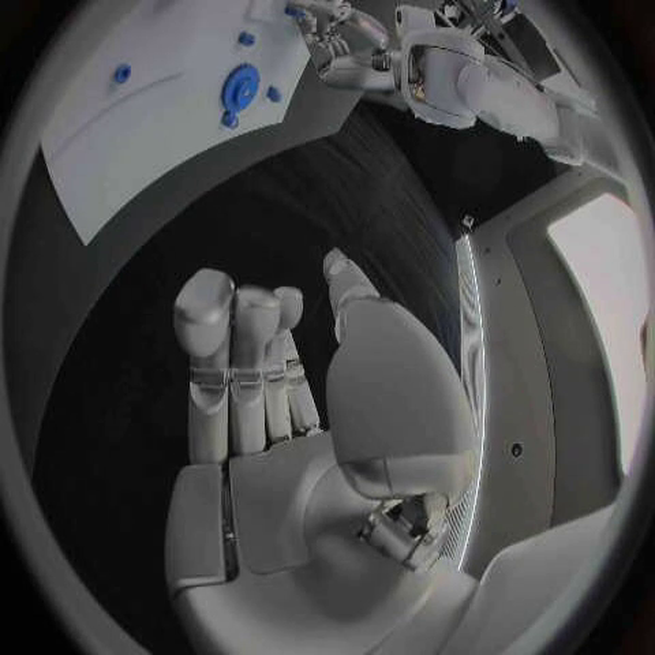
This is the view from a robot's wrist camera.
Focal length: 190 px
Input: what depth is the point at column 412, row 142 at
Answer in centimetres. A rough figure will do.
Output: 187 cm
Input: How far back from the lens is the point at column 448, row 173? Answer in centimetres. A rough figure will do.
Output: 190 cm
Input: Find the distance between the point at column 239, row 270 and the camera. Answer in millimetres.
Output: 577 mm
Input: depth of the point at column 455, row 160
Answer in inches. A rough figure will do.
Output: 68 in
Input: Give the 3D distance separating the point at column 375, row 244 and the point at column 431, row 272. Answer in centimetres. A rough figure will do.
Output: 70 cm
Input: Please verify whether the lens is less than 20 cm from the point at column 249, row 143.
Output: No
